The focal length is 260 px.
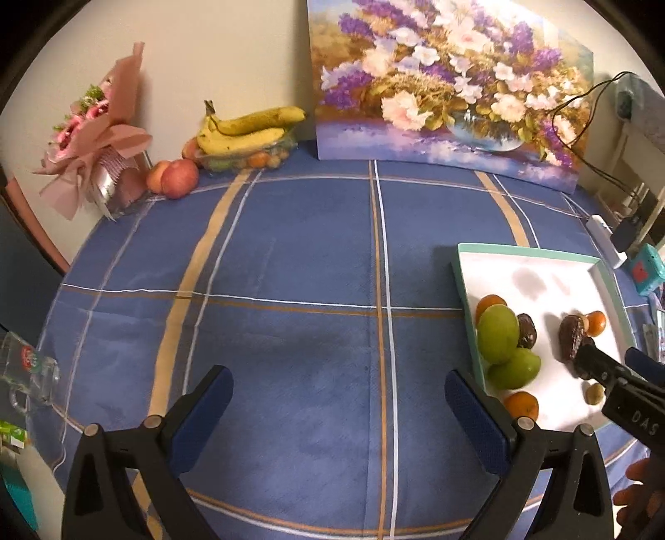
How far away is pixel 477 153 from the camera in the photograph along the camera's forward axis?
364 millimetres

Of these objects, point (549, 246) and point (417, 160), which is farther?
point (417, 160)

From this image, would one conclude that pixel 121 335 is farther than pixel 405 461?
Yes

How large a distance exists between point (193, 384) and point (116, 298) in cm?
20.6

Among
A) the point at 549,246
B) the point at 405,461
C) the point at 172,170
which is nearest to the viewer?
the point at 405,461

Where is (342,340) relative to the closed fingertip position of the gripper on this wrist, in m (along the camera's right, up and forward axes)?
(0.006, -0.010, 0.100)

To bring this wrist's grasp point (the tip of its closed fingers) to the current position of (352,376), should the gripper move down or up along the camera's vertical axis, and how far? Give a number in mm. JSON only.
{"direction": "down", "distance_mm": 39}

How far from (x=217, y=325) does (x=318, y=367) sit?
0.376 ft

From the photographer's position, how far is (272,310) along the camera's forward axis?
9.87 inches

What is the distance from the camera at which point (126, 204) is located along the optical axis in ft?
1.22

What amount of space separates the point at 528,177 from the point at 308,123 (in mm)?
466

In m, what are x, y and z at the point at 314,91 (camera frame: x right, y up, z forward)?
(-0.035, 0.327, 0.319)

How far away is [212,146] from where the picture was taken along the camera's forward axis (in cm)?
36.0

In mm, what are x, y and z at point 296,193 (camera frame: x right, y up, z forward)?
(-58, 146, 353)

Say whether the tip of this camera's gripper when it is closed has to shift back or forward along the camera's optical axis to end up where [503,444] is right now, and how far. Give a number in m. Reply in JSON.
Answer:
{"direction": "back", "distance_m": 0.076}

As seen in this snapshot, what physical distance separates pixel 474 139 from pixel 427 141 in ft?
0.30

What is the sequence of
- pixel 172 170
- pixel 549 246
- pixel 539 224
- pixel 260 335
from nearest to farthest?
1. pixel 260 335
2. pixel 549 246
3. pixel 539 224
4. pixel 172 170

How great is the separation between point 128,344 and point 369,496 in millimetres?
306

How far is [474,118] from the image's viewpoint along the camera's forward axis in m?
0.32

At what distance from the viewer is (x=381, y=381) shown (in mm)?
209

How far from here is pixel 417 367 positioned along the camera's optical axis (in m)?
0.21

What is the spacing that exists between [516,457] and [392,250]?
0.26 meters

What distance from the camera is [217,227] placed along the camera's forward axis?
32.4 cm

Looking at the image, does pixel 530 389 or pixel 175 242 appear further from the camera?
pixel 175 242

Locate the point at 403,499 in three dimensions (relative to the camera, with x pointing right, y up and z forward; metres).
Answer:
(0.054, -0.166, 0.150)

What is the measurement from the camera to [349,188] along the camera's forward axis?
13.83 inches

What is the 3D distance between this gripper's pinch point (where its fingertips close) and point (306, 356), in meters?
0.10
